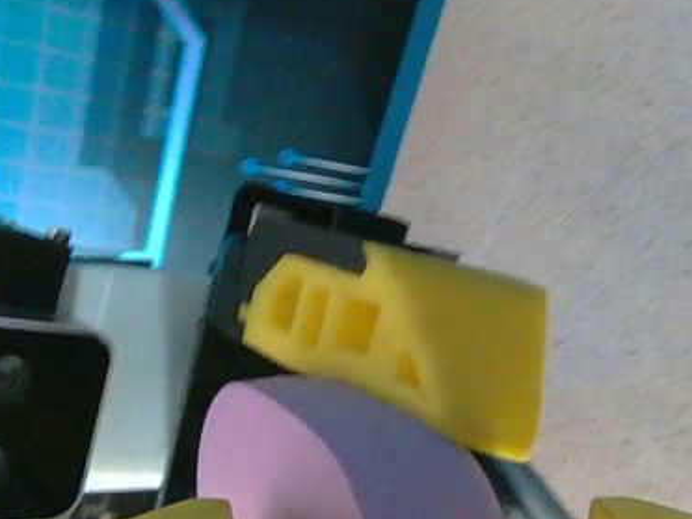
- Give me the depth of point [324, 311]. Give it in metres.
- 0.128 m
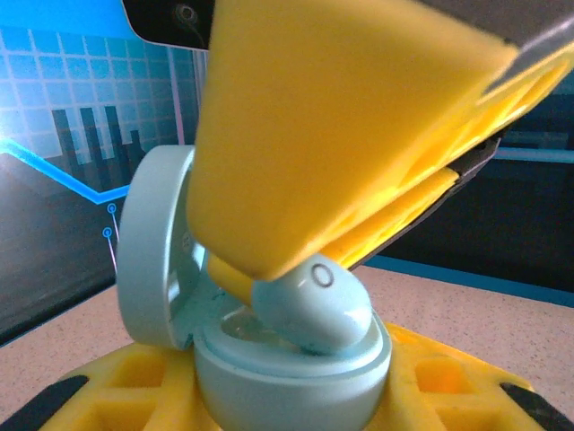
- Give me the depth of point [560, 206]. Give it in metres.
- 0.525 m
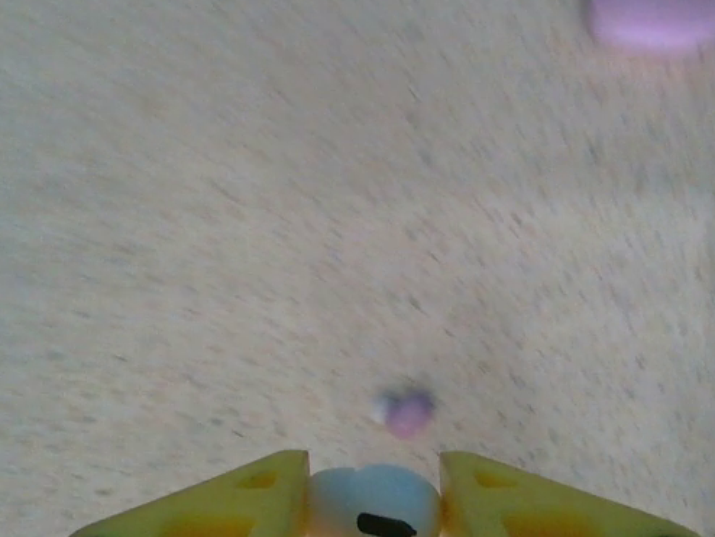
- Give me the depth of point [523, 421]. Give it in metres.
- 0.242 m
